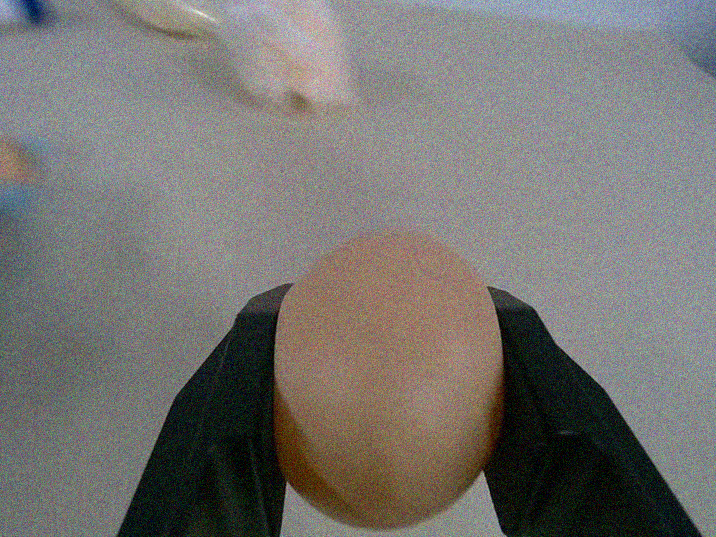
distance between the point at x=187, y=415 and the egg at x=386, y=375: 3 cm.
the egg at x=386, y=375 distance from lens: 6 cm.
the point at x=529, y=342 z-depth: 7 cm.
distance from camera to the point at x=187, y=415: 6 cm.
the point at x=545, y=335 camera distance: 7 cm.
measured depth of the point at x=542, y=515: 6 cm.
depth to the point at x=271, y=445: 6 cm.
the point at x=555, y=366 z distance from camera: 6 cm.
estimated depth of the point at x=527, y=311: 8 cm.
